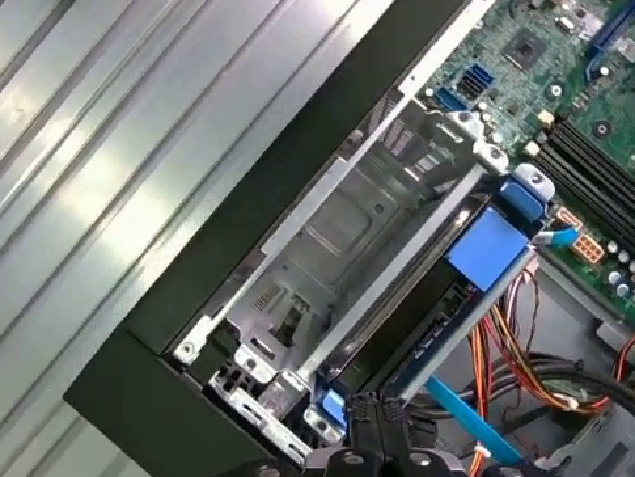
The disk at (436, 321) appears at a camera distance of 8 inches.
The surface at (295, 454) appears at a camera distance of 8 inches.
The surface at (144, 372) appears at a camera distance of 7 inches.
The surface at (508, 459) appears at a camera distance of 8 inches.
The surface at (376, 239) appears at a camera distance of 14 inches.
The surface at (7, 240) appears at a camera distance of 15 inches.
